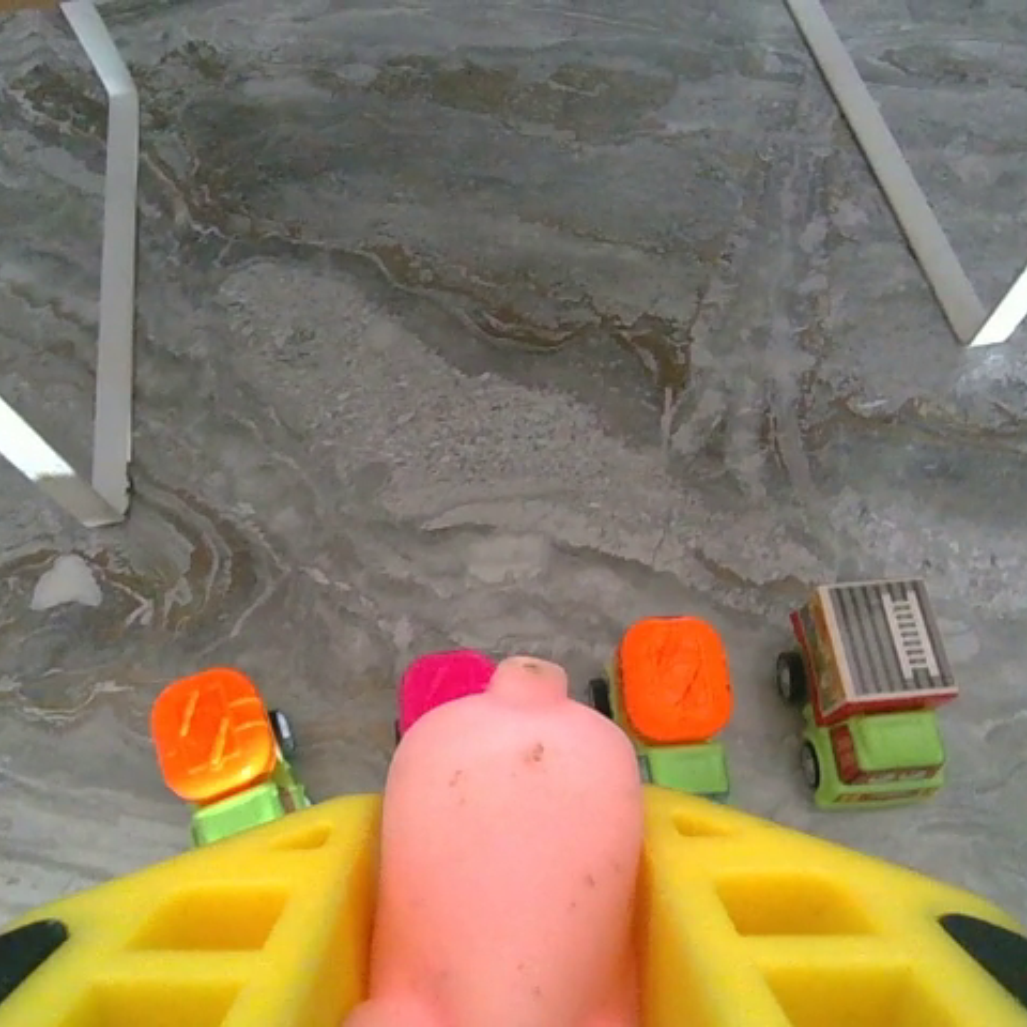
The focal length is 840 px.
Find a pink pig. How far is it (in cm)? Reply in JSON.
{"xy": [512, 803], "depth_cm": 7.4}
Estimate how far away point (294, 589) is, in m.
0.247
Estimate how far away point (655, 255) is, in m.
0.292
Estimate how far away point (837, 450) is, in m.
0.255
